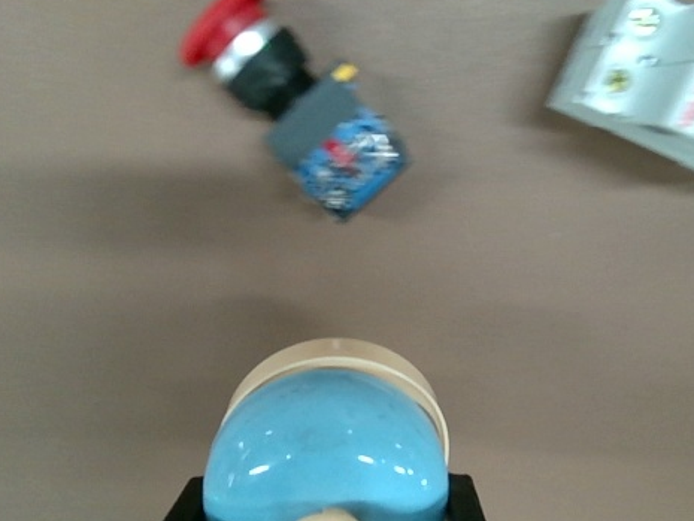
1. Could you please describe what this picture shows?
A glossy blue dome with a cream rim is at the bottom of a plain brownish surface, with a red-topped switch-like part and a pale grey block with screws further up.
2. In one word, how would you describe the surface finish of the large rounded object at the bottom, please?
Glossy
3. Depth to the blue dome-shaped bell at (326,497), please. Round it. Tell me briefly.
That's 12 centimetres.
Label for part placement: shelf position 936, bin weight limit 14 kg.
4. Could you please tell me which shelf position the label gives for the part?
The label gives shelf position 936.
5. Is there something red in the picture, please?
Yes, there is.
